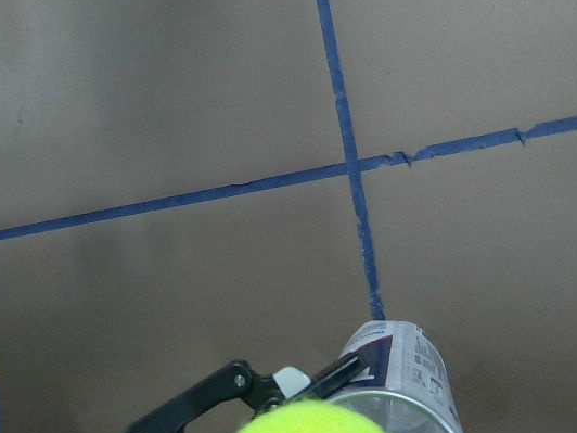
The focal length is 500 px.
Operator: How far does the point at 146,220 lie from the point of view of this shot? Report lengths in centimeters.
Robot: 46.1
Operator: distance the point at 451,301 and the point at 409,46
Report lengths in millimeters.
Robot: 205
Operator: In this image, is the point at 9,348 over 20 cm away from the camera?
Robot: Yes
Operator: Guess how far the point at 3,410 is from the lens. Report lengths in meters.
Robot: 0.499
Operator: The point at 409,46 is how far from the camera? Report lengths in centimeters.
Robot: 40.5
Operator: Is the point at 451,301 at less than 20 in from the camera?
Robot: Yes
